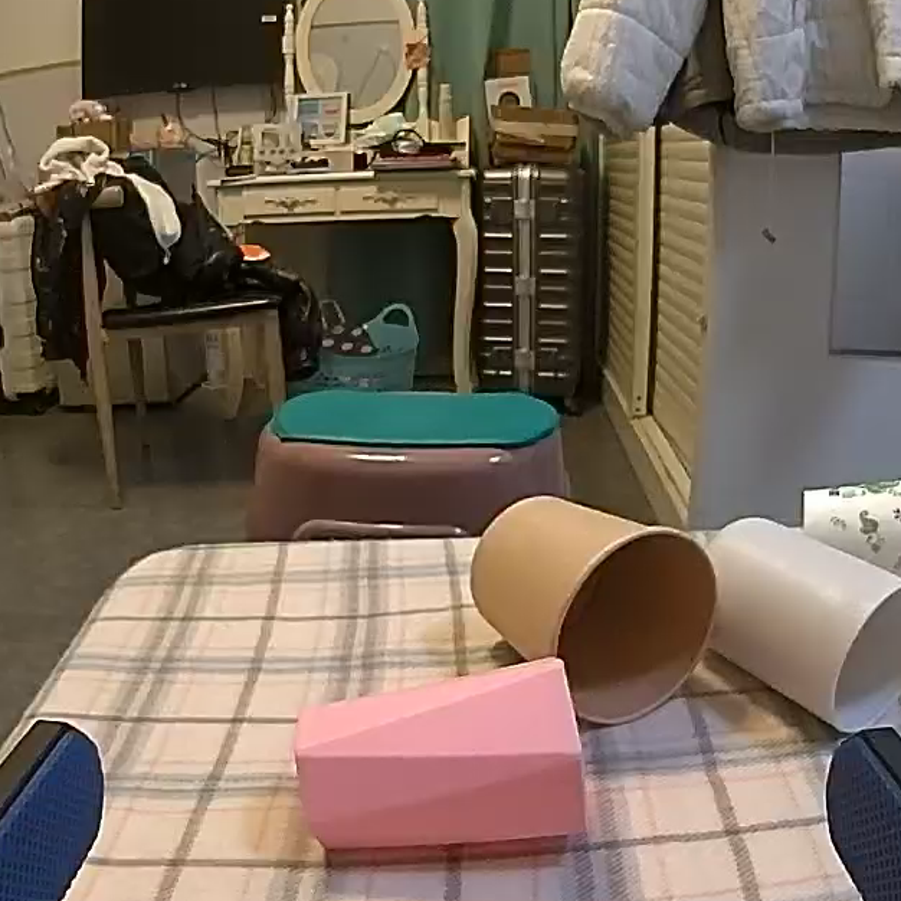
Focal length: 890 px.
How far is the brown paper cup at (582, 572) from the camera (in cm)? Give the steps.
Real span: about 11.2 cm
Endpoints: (516, 504), (685, 677)
Span in pixels = sqrt((685 - 516)^2 + (677 - 504)^2) = 242 px
Depth = focal length * real span / span in pixels = 890 * 11.2 / 242 = 41.2 cm
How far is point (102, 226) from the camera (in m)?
1.713
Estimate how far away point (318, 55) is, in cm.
253.3
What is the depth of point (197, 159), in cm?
265.4
